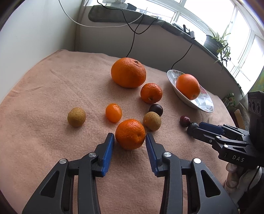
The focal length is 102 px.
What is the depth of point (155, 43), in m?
0.367
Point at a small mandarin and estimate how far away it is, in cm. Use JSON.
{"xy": [130, 131], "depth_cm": 10.6}
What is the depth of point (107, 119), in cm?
14.5
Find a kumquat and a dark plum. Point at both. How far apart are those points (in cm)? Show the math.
Kumquat: at (114, 112), depth ≈ 13.9 cm
Dark plum: at (156, 109), depth ≈ 16.7 cm
Offset across the image ≈ 6.6 cm
Depth offset = 16.7 - 13.9 = 2.8 cm
Straight-line distance = sqrt(offset across the image^2 + depth offset^2) = sqrt(6.6^2 + 2.8^2) = 7.2 cm
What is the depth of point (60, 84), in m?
0.159
